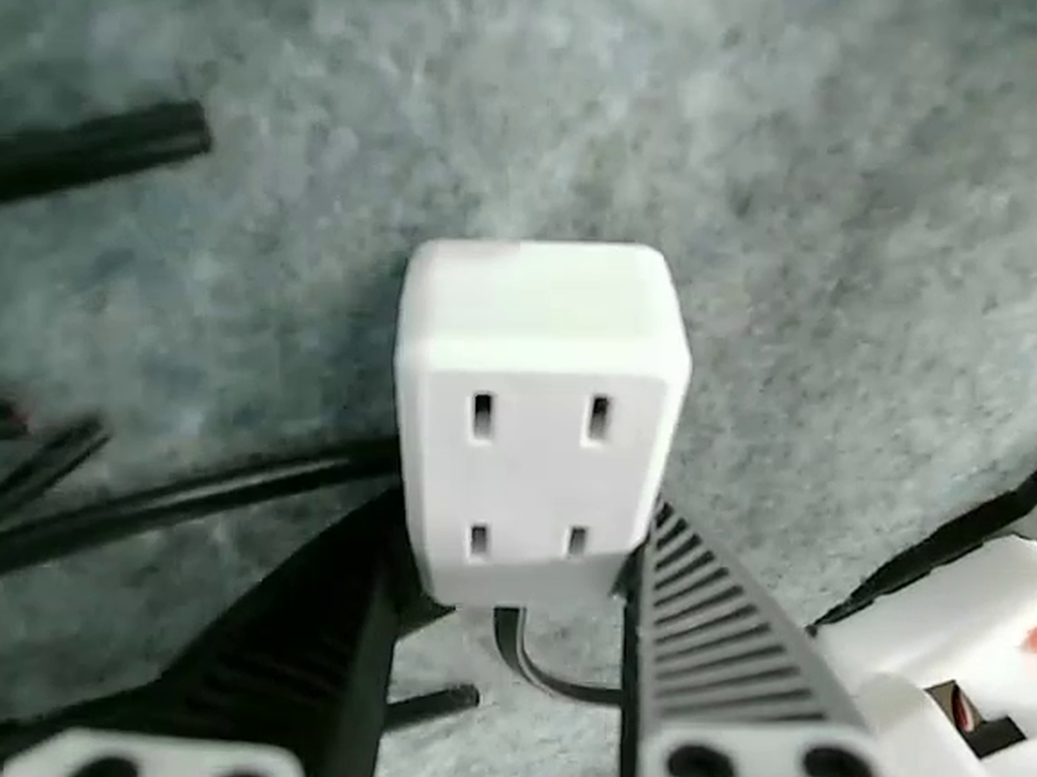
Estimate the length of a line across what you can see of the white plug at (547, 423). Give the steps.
Real size ≈ 3.1 cm
Edge pixels: (400, 423), (675, 423)
Size in pixels = 675 - 400 = 275 px
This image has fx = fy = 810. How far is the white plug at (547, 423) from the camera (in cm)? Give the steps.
Distance = focal length × real size / size in pixels = 810 × 3.1 / 275 = 9.1 cm
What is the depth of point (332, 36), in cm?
7.5
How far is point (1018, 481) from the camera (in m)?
0.185
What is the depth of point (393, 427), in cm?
11.3
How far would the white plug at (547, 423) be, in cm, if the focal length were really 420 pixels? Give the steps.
Distance = focal length × real size / size in pixels = 420 × 3.1 / 275 = 4.7 cm
